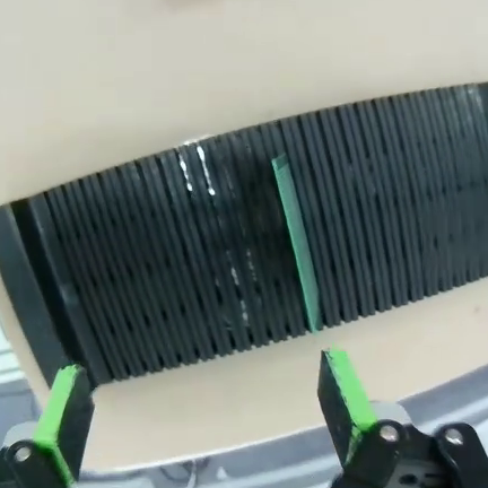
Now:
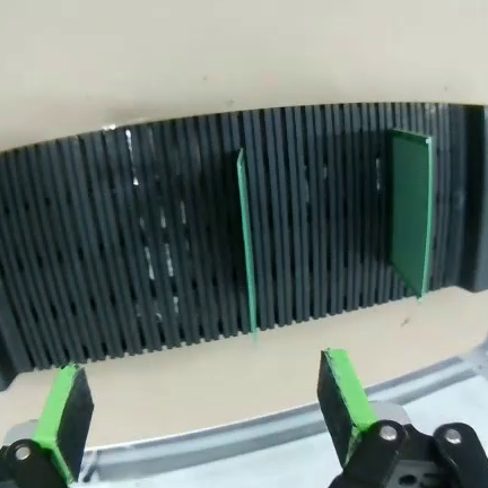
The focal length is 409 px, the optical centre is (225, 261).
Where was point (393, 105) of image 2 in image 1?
[423, 93]
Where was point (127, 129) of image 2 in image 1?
[177, 150]
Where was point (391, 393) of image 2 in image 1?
[485, 402]
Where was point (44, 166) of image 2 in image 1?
[107, 191]
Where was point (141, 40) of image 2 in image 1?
[180, 69]
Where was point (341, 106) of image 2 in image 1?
[373, 102]
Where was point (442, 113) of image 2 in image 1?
[473, 94]
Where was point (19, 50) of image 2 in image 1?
[73, 93]
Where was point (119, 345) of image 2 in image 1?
[192, 352]
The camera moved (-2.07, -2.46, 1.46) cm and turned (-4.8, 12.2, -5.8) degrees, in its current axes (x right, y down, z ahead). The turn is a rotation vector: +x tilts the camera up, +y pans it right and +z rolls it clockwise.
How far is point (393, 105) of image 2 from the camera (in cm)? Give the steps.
In image 1: (423, 93)
Lens distortion: too large to triangulate
Estimated depth ≈ 29.2 cm
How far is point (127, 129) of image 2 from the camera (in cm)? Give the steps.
In image 1: (177, 150)
Lens distortion: too large to triangulate
Estimated depth ≈ 26.3 cm
